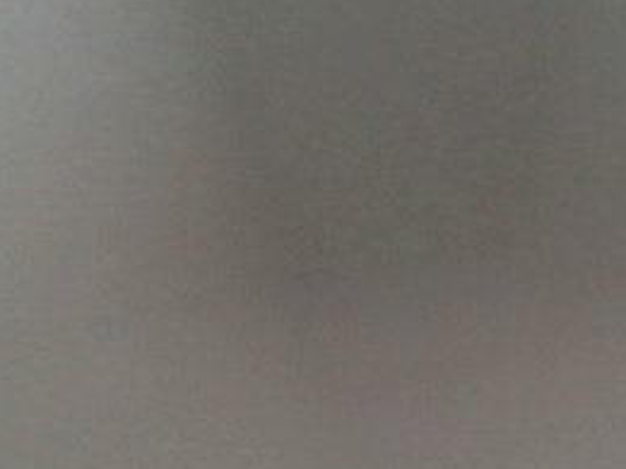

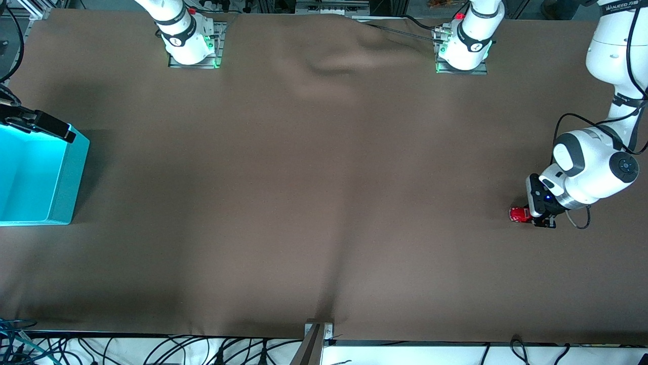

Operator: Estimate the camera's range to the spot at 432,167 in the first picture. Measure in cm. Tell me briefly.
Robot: 57.7cm or so.
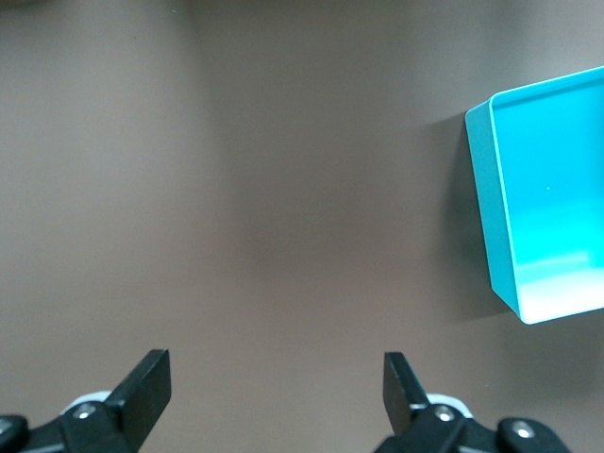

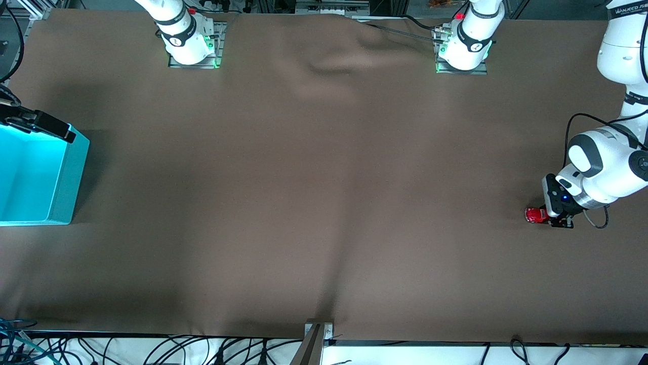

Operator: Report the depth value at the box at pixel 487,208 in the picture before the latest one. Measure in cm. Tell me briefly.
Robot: Around 54.9cm.
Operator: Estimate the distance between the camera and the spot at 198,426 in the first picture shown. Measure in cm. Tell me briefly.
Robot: 63.1cm, roughly.
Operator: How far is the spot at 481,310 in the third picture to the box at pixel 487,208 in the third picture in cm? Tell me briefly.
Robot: About 17.8cm.
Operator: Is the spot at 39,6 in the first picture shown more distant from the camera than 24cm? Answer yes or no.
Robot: yes
